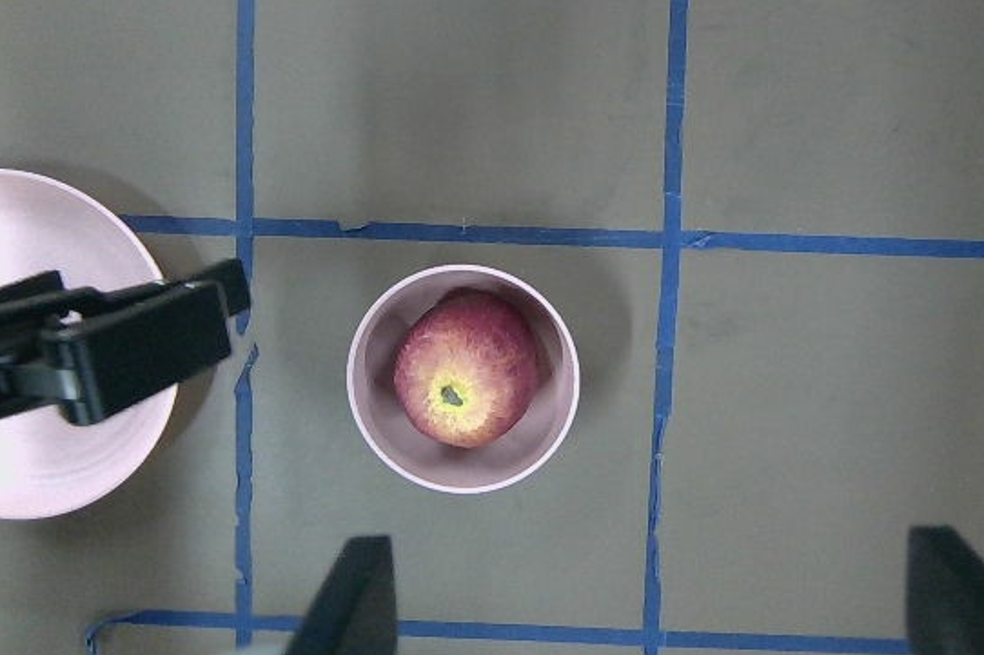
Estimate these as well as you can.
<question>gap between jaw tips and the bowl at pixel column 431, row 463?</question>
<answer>About 30.7 centimeters</answer>
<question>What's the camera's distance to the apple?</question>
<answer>About 41.8 centimeters</answer>
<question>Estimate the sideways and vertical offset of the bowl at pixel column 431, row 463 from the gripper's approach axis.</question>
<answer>9.5 centimeters to the left / 8.6 centimeters down</answer>
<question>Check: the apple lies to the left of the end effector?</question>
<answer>Yes</answer>
